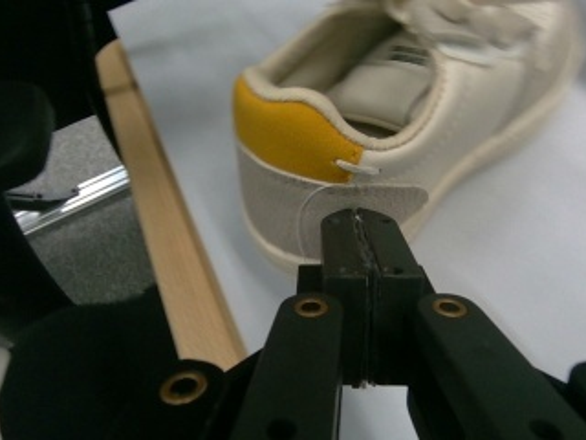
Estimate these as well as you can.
[request] Work out which of pixel (x=411, y=305) and pixel (x=506, y=301) is closer to the camera. Answer in a sentence.
[reply] Between pixel (x=411, y=305) and pixel (x=506, y=301), the one closer to the camera is pixel (x=411, y=305).
[request] Which is nearer to the camera, would you say: pixel (x=79, y=182) or pixel (x=557, y=66)? Answer in a sentence.
[reply] In this photo, of pixel (x=79, y=182) and pixel (x=557, y=66), the one closer to the camera is pixel (x=557, y=66).
[request] How far back from the lens is pixel (x=156, y=125)? Roughly is fine. Answer in a sentence.
[reply] The distance between the lens and pixel (x=156, y=125) is 22 cm.
[request] Where along the depth axis is pixel (x=480, y=184), counting from the camera? Roughly is fine. Answer in a sentence.
[reply] The range from the camera to pixel (x=480, y=184) is 15 cm.
[request] What's the depth of pixel (x=456, y=44) in this frame? Roughly is fine. Answer in a sentence.
[reply] From where the picture was taken, pixel (x=456, y=44) is about 12 cm away.
[request] Kindly provide the distance between pixel (x=156, y=125) and pixel (x=506, y=301). Roughly is fine. Tell me briefly.
[reply] Straight-line distance, pixel (x=156, y=125) to pixel (x=506, y=301): 19 cm.
